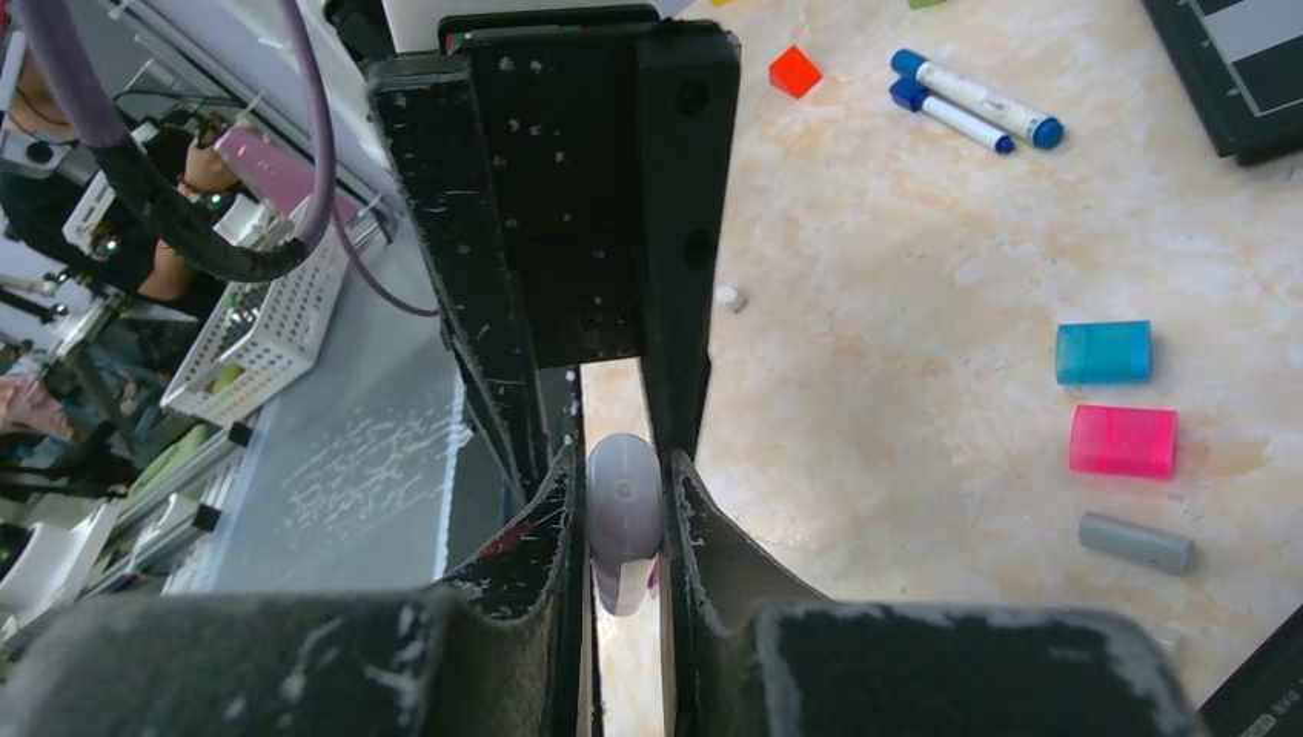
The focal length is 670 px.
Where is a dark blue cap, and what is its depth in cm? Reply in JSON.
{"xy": [911, 92], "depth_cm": 40.7}
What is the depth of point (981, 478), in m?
0.27
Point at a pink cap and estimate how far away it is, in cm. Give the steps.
Position in the image: (1123, 436)
Endpoints: (1121, 473), (1125, 408)
Size in pixels = sqrt((1125 - 1121)^2 + (473 - 408)^2) = 65 px
True size: about 2.4 cm
Depth = focal length * true size / size in pixels = 670 * 2.4 / 65 = 24.7 cm
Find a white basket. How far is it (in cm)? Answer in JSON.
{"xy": [278, 346], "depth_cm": 77.6}
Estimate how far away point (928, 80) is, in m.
0.40
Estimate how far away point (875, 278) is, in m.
0.36
